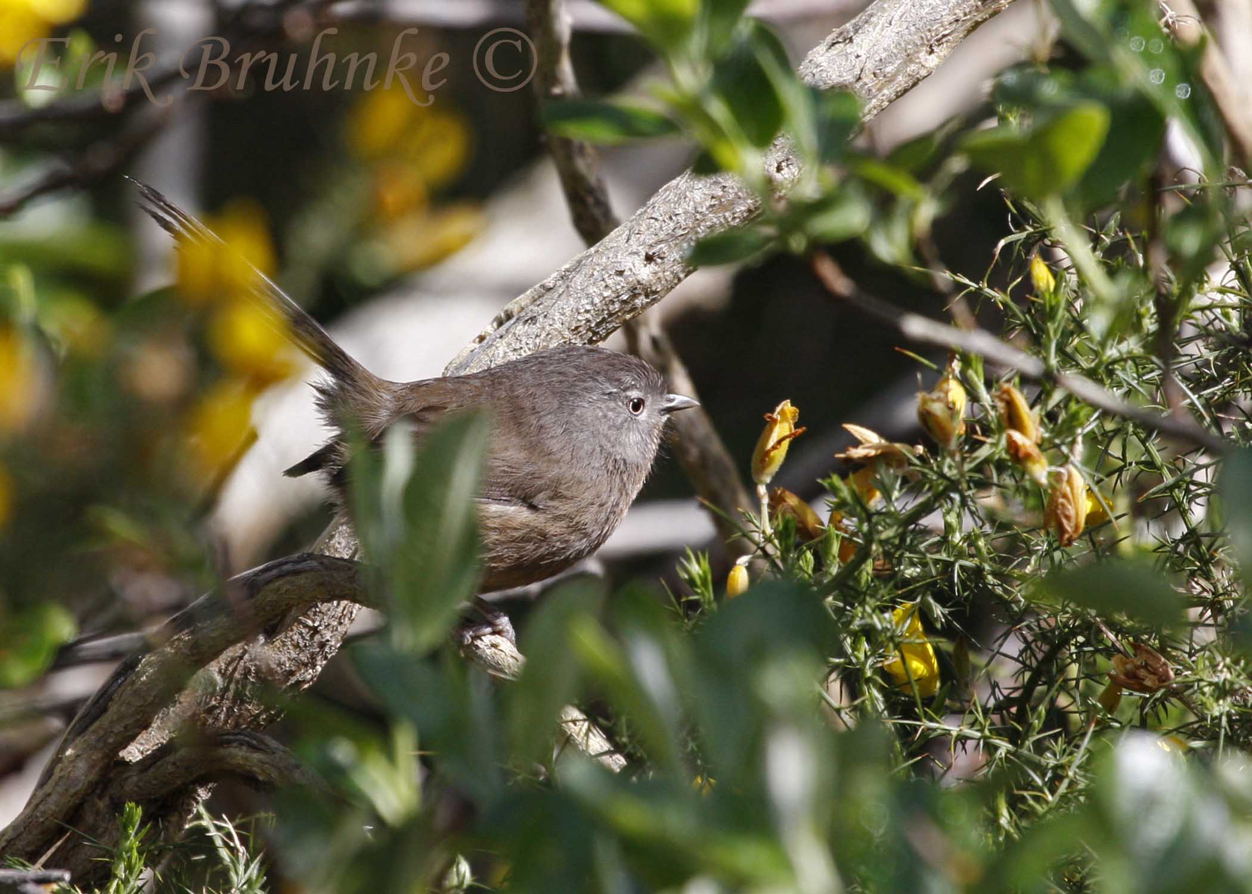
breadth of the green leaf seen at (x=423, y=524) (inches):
1.0
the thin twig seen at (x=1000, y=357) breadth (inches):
0.2
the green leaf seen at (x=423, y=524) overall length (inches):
1.9
